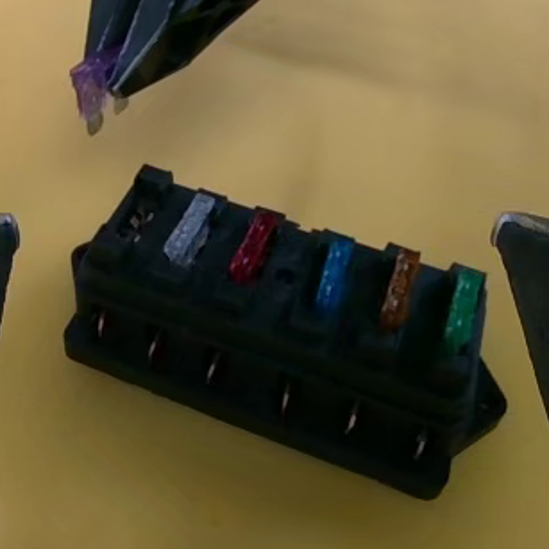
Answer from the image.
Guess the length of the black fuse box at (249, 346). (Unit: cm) 11 centimeters
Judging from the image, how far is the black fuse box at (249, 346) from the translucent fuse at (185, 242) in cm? 3 centimeters
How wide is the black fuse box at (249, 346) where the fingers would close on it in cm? 5 centimeters
